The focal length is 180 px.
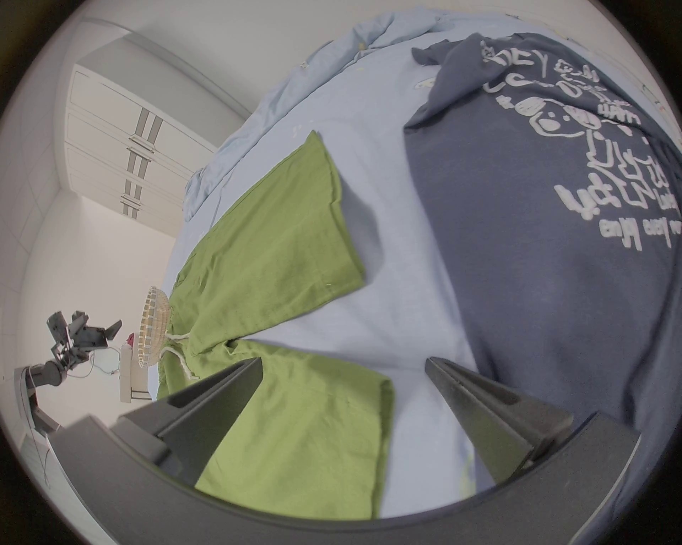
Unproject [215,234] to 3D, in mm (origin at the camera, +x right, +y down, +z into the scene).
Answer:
(-249, -76, 320)

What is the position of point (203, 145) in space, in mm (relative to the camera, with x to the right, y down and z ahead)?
(-893, -829, 870)

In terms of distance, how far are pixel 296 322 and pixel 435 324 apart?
94 millimetres

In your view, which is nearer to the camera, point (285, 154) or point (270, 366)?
point (270, 366)

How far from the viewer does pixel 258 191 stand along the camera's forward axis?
26.0 cm

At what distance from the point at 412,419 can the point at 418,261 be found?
3.25 inches

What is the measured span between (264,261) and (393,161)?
0.421 feet

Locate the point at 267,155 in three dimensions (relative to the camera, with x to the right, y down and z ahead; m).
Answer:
(-0.152, -0.243, 0.327)

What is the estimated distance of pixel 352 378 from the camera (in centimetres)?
8.9

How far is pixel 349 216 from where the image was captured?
13.8 centimetres

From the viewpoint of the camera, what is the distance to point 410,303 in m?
0.093

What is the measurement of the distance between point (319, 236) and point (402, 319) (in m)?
0.066

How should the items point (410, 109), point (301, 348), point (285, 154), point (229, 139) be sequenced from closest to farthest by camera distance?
1. point (301, 348)
2. point (410, 109)
3. point (285, 154)
4. point (229, 139)

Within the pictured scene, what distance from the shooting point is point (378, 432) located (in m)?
0.071

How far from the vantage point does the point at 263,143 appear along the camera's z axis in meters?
0.397

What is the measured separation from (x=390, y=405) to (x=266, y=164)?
385 millimetres

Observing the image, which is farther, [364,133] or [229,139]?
[229,139]

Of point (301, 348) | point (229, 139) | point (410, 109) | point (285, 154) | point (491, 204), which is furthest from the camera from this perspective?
point (229, 139)

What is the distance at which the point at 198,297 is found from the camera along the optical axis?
263mm

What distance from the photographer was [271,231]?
0.618ft

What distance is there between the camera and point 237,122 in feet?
3.494

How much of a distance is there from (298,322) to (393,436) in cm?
9.5

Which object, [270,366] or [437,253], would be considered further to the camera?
[270,366]
